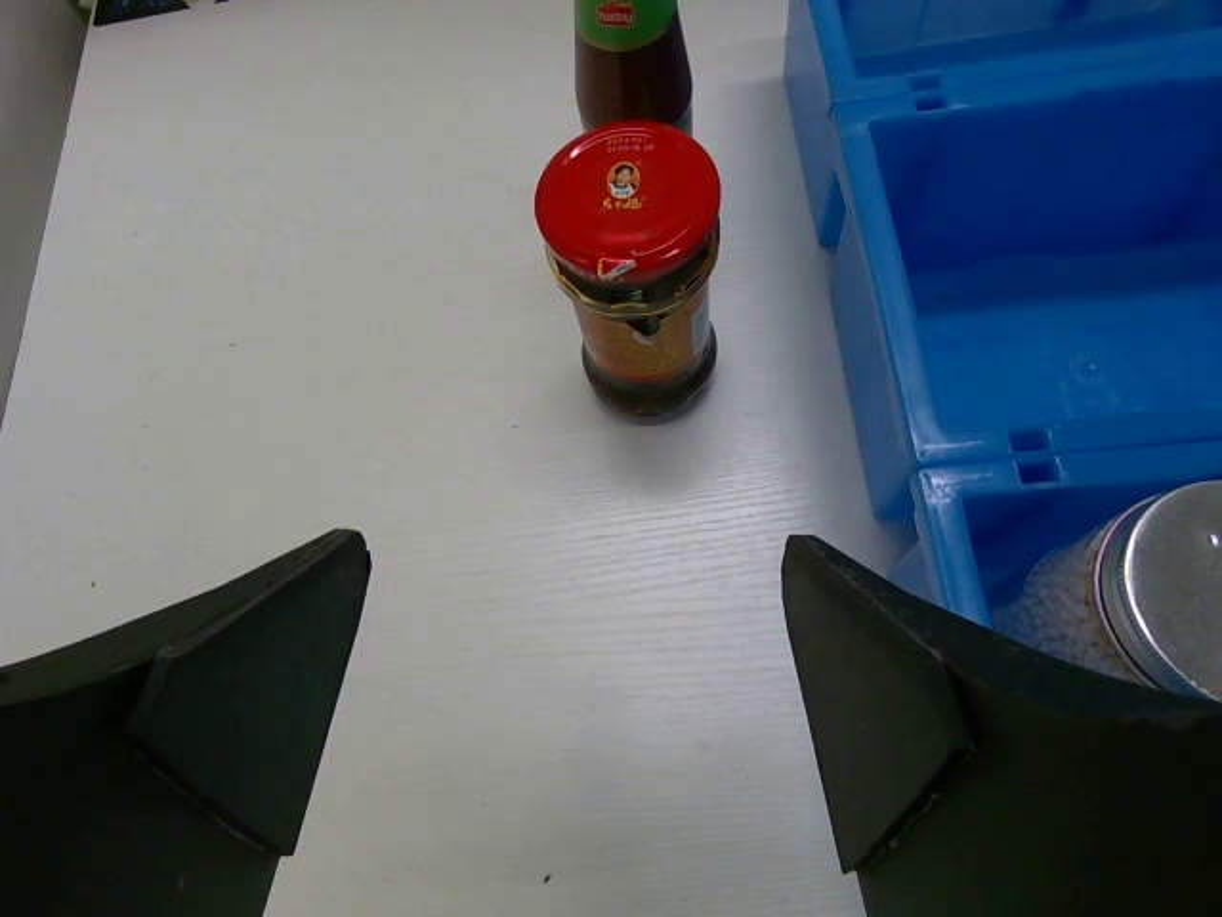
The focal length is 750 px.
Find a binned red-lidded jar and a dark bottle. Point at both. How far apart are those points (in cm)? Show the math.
Binned red-lidded jar: pixel (631, 195), depth ≈ 25.9 cm
Dark bottle: pixel (634, 75), depth ≈ 30.5 cm
Difference in the image plane ≈ 6.7 cm
Depth difference = 30.5 - 25.9 = 4.6 cm
Straight-line distance = sqrt(difference in the image plane^2 + depth difference^2) = sqrt(6.7^2 + 4.6^2) = 8.1 cm
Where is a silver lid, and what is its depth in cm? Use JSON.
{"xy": [1159, 558], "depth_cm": 18.1}
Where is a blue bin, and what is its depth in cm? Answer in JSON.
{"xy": [990, 516], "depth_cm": 25.0}
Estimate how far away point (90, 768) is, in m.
0.071
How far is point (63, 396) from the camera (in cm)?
43.2
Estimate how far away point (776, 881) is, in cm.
30.0
